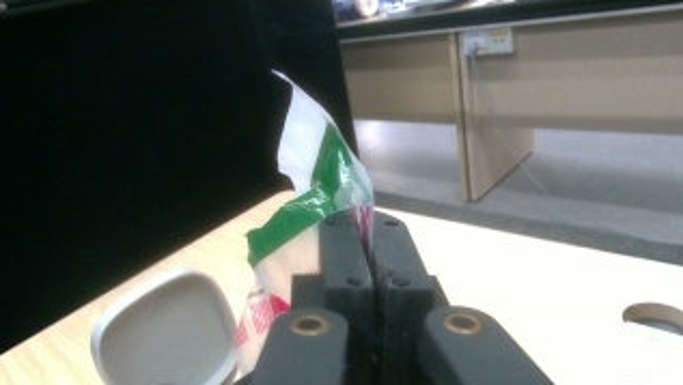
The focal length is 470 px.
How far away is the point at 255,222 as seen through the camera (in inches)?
27.57

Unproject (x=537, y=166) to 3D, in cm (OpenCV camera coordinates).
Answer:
(93.9, -12.2, 231.6)

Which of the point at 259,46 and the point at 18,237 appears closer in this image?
the point at 18,237

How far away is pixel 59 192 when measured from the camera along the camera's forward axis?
1.091m

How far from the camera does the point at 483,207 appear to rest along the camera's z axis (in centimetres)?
206.0

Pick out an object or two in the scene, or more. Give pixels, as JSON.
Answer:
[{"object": "bag", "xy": [315, 183]}]

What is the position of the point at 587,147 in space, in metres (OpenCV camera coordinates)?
(1.215, -0.223, 2.405)

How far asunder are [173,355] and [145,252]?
3.674 ft

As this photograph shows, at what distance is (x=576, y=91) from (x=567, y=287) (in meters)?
1.388

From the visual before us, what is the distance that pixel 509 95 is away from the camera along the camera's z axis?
1.789 meters

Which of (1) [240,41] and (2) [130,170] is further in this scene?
(1) [240,41]

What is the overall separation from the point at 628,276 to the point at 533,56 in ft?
4.545

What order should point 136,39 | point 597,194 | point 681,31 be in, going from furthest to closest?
point 597,194
point 681,31
point 136,39

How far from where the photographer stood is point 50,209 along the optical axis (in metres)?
1.081

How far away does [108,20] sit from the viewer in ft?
3.760

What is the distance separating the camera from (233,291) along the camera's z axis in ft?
1.784

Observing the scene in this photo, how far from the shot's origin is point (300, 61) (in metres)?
1.592

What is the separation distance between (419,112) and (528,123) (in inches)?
18.23
